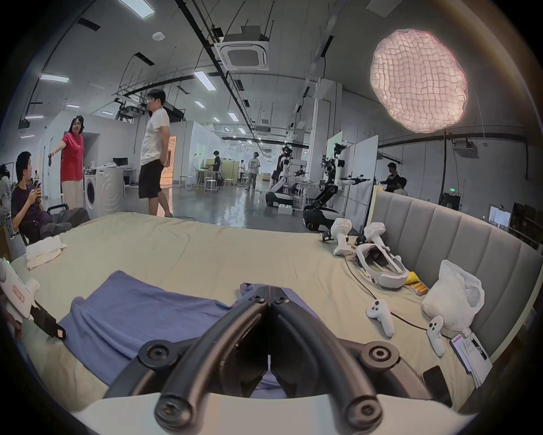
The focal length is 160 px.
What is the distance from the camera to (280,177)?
3994 mm

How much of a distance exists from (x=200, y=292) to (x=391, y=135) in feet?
29.566

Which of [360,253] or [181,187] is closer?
[360,253]

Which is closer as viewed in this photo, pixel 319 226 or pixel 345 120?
pixel 319 226

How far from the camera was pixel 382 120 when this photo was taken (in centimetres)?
536.9

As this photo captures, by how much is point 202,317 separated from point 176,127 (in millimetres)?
7926

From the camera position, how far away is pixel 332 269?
62.2 cm

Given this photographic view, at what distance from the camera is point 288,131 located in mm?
6832

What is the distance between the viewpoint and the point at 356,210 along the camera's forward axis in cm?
279.3

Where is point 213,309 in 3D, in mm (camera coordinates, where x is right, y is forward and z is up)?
(-150, 353, -235)

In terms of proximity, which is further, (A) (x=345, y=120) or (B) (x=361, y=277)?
(A) (x=345, y=120)

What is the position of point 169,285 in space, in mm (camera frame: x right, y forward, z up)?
(-306, 392, -204)

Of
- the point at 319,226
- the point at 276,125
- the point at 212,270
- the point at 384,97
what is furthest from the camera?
the point at 276,125

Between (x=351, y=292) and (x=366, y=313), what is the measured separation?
0.348 feet

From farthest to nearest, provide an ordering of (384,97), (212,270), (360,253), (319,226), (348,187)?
(348,187)
(319,226)
(384,97)
(360,253)
(212,270)

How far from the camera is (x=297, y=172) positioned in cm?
385.5

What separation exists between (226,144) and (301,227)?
5847 mm

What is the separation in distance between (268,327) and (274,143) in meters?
7.410

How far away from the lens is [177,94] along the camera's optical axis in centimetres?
457.8

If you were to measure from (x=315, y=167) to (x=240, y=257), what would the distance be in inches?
216.76

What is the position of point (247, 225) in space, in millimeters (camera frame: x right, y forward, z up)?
(-388, 2598, -118)

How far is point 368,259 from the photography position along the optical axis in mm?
677

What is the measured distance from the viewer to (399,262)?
1.866ft
